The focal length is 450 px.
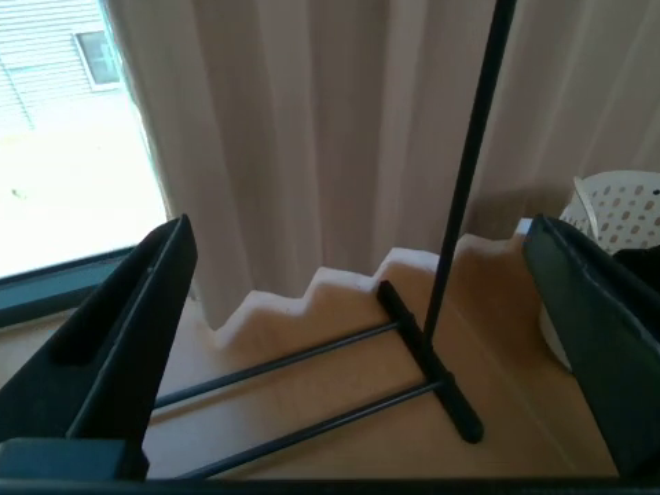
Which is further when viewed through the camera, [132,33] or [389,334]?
[389,334]

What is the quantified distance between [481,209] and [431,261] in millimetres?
189

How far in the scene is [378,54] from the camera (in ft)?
2.54

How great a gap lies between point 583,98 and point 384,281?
0.63 metres

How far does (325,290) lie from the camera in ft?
3.79

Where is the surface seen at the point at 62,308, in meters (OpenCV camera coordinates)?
(-0.649, 0.149, 1.084)

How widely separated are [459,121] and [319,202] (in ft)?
1.13

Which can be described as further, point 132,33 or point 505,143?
point 505,143

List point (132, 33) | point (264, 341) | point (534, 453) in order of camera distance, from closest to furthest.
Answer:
1. point (132, 33)
2. point (534, 453)
3. point (264, 341)

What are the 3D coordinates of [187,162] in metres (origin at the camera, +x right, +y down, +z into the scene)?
(-0.246, -0.146, 0.776)

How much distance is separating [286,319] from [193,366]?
0.24 m

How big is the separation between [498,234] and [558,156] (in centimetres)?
24.7

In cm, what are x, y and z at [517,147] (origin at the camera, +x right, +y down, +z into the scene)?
(43.9, -23.4, 104.9)

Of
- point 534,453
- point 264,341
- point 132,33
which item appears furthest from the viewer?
point 264,341

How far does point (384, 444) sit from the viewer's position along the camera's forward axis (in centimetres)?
86.2

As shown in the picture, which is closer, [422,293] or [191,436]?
[191,436]

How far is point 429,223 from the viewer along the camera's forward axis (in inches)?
44.46

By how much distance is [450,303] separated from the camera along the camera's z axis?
1124mm

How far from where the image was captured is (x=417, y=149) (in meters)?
0.99

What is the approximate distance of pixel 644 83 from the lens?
3.501 feet

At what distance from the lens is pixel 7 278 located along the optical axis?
1079 mm

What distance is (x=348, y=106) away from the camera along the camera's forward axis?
842mm

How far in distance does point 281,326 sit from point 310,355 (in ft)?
0.37
